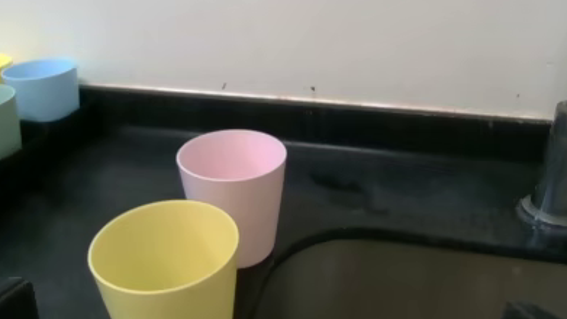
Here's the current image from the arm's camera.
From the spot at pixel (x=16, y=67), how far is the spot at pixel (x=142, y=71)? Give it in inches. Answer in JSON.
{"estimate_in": 5.3}
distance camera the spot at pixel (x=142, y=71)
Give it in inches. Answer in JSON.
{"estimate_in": 21.3}
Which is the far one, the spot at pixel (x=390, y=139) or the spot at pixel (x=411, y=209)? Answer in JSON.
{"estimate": "spot at pixel (x=390, y=139)"}
